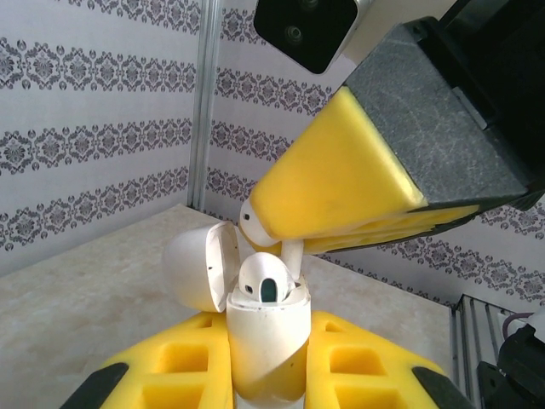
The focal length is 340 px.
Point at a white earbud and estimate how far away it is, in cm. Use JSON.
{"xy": [266, 281], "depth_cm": 7.6}
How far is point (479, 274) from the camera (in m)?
0.706
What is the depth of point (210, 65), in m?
0.849
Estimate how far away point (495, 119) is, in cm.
10.0
